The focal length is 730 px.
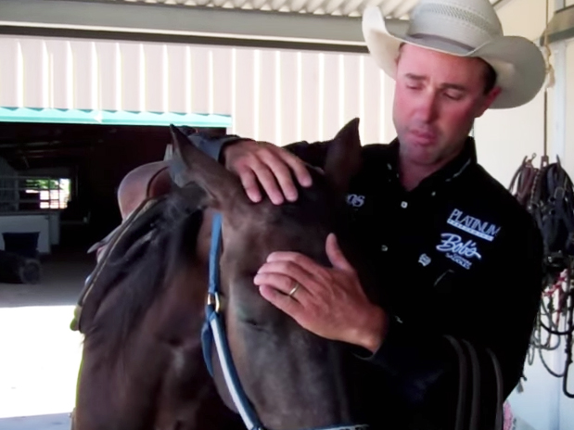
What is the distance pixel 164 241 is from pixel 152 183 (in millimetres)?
218

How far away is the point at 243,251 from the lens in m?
1.31

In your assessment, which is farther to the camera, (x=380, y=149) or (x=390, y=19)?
(x=390, y=19)

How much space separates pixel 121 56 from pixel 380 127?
10.7 ft

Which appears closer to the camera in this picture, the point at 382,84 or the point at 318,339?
the point at 318,339

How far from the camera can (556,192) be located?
11.9 ft

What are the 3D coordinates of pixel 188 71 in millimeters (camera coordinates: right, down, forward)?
(-1181, -1723, 8841)

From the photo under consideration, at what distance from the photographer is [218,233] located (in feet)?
4.57

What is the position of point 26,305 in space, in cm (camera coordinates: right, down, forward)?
(-350, 122, 992)

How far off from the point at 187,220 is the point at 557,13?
10.2ft

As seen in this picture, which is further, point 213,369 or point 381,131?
point 381,131

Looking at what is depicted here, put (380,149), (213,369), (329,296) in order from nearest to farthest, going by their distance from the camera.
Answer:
(329,296) < (213,369) < (380,149)

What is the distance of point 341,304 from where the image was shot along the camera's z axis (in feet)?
3.88

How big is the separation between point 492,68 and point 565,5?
7.94 feet

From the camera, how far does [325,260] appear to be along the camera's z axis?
1.24 m

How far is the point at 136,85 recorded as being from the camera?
29.2ft

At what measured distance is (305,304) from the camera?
116cm

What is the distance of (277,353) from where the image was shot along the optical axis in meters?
1.22

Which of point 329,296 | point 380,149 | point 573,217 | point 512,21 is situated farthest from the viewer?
point 512,21

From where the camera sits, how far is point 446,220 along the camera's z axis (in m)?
1.73

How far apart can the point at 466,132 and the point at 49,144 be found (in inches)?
748

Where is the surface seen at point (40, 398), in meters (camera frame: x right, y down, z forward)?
(-1.90, 1.41, 5.69)

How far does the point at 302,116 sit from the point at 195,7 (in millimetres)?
3888
